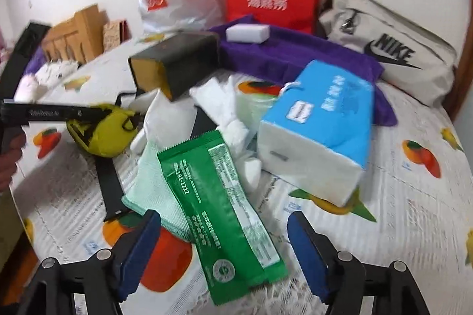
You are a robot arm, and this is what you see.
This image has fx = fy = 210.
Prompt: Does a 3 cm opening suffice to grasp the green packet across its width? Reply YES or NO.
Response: NO

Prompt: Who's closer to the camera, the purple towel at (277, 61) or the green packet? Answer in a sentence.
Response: Comparing the purple towel at (277, 61) with the green packet, the nearer to the camera is the green packet.

